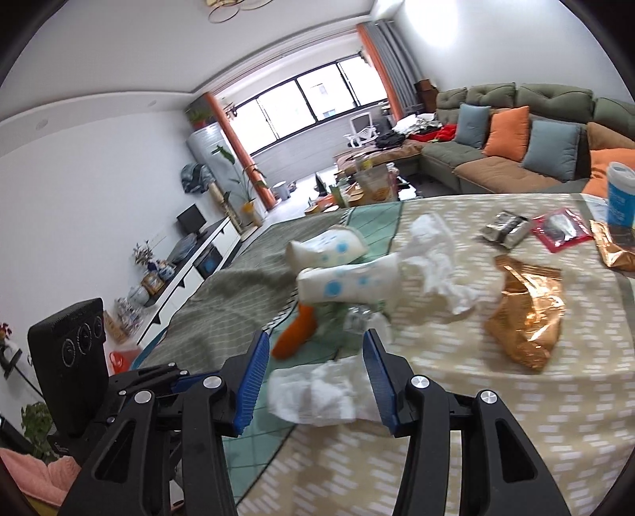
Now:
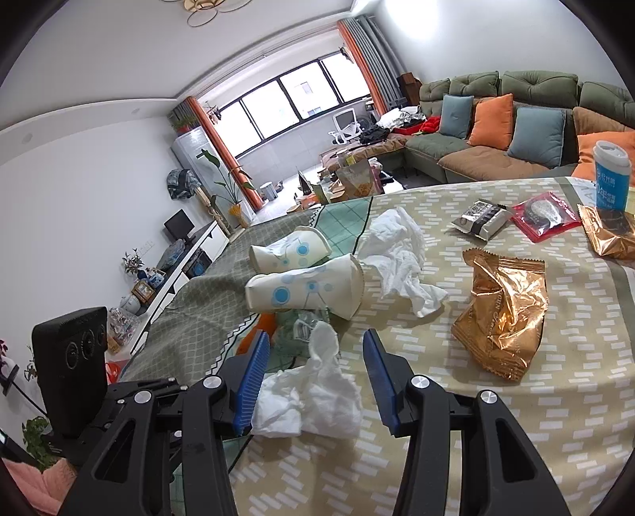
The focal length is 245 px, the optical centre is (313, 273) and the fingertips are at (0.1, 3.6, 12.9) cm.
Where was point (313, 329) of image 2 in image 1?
[368, 321]
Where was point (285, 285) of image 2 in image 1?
[338, 279]
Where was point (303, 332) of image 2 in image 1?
[355, 324]
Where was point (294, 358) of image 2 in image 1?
[337, 350]
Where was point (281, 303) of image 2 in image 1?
[333, 296]
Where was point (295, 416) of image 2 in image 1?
[350, 402]
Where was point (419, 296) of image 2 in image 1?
[456, 295]
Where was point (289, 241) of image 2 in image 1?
[325, 239]
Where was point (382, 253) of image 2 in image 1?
[421, 254]
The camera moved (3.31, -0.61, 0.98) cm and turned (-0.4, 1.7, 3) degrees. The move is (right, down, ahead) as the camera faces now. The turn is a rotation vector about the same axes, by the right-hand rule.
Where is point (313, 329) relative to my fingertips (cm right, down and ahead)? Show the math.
Match in image 1: (368, 321)
Lens distortion: small
Corrected for the turn = (368, 321) rotated by (0.4, -1.7, -3) degrees = (363, 316)
Shift in x = 363 - 313 = 50 px
Pixels from centre = 363 - 313 = 50 px
Depth = (focal length * move right - pixels from centre * move ahead) / shift = (245 * 3.31 - 50 * 0.98) / 50 = (810.95 - 49) / 50 = 761.95 / 50 = 15.2 cm
Right of the camera = (x - centre x) * depth / focal length = (313 - 313) * 15.2 / 245 = 0.0 cm
Down from the camera = (y - centre y) * depth / focal length = (329 - 273) * 15.2 / 245 = 3.5 cm
From the fingertips = (right, down, depth) - fingertips = (0.0, 3.5, 15.2) - (0.1, 3.6, 12.9) = (-0.1, -0.1, 2.3) cm
Is that point where the fingertips would close? no
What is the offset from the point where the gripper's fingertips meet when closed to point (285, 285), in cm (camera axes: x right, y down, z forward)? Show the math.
Match in image 1: (338, 279)
Lens distortion: small
Corrected for the turn = (338, 279) rotated by (0.4, -1.7, -3) degrees = (331, 276)
Shift in x = 331 - 285 = 46 px
Pixels from centre = 331 - 313 = 18 px
Depth = (focal length * move right - pixels from centre * move ahead) / shift = (245 * 3.31 - 18 * 0.98) / 46 = (810.95 - 17.64) / 46 = 793.31 / 46 = 17.2 cm
Right of the camera = (x - centre x) * depth / focal length = (285 - 313) * 17.2 / 245 = -2.0 cm
Down from the camera = (y - centre y) * depth / focal length = (285 - 273) * 17.2 / 245 = 0.8 cm
From the fingertips = (right, down, depth) - fingertips = (-2.0, 0.8, 17.2) - (0.1, 3.6, 12.9) = (-2.1, -2.8, 4.3) cm
Is that point where the fingertips would close? no
